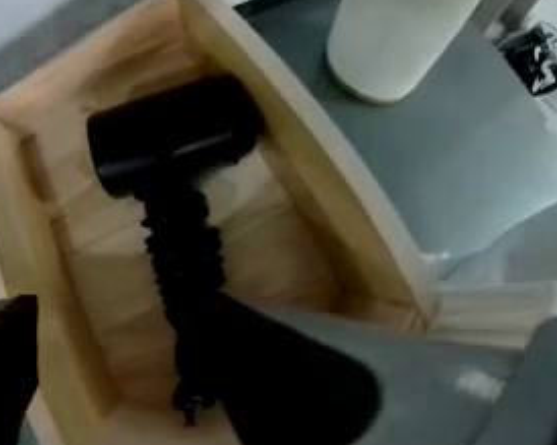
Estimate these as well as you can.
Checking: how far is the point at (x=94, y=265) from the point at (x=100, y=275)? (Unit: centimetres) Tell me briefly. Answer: The point at (x=94, y=265) and the point at (x=100, y=275) are 1.0 cm apart.
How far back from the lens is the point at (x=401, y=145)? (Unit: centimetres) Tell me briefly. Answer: The point at (x=401, y=145) has a depth from the camera of 93.9 cm.
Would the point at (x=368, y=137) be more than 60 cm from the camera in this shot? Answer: yep
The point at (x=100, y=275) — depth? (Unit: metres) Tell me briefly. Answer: The point at (x=100, y=275) appears at a camera distance of 0.225 m.
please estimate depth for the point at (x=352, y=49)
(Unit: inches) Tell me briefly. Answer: The distance from the camera to the point at (x=352, y=49) is 30.5 in.
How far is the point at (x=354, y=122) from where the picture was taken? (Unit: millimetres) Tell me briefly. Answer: Looking through the camera, the point at (x=354, y=122) is about 917 mm away.
